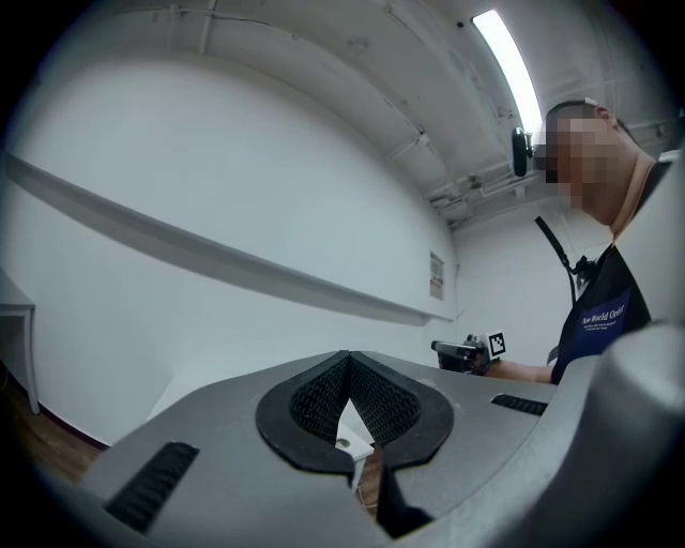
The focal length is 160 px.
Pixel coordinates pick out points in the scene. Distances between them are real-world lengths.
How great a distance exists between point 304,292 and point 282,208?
59.1cm

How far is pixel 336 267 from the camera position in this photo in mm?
1105

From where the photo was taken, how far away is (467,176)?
1.557 meters

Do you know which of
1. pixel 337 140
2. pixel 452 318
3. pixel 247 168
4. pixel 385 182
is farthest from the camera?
pixel 452 318

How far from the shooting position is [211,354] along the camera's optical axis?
0.712m

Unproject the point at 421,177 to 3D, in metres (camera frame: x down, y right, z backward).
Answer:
(-1.348, 1.055, -1.946)

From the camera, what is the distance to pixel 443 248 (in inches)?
90.67

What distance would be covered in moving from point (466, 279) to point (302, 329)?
8.550 feet

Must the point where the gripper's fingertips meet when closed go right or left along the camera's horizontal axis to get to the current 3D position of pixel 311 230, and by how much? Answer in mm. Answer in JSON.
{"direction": "left", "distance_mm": 229}

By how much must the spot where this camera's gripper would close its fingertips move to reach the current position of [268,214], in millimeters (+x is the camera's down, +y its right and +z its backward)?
(-402, -466, -763)

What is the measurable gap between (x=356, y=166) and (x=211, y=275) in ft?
4.955

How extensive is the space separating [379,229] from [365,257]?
347mm

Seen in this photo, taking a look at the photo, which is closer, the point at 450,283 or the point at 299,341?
the point at 299,341

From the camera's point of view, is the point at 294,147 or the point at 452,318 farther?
the point at 452,318

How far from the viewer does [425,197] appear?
2.185 m

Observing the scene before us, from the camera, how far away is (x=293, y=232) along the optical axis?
95.7 cm

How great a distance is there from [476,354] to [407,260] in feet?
4.619

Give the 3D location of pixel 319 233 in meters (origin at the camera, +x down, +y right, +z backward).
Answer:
(-0.267, -0.176, -1.065)

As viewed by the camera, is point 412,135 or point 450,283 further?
point 450,283

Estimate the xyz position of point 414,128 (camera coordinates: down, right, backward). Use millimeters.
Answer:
(-1498, 715, -1266)

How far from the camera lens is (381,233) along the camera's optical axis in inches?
56.78

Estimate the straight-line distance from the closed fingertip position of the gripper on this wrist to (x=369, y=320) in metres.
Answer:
1.414

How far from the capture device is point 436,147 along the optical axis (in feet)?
5.392

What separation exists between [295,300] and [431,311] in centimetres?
159.9

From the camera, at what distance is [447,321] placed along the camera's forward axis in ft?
7.351

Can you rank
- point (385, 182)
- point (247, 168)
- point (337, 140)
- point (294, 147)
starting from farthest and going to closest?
point (385, 182) > point (337, 140) > point (294, 147) > point (247, 168)

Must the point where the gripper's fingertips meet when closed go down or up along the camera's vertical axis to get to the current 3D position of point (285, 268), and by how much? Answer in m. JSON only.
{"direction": "up", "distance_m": 0.085}
